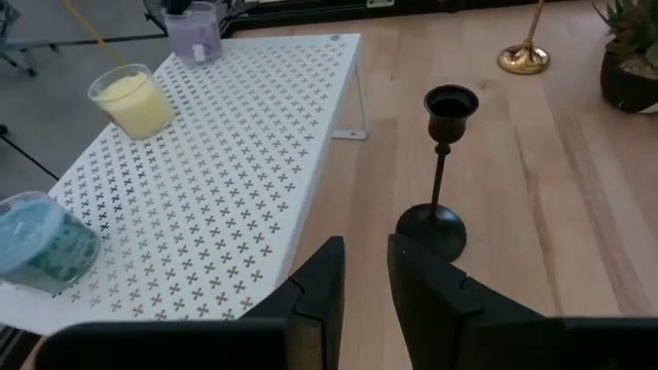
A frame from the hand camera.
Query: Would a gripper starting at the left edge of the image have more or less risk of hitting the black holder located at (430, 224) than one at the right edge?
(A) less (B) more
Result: A
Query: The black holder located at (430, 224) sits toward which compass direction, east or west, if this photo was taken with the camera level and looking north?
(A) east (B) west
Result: A
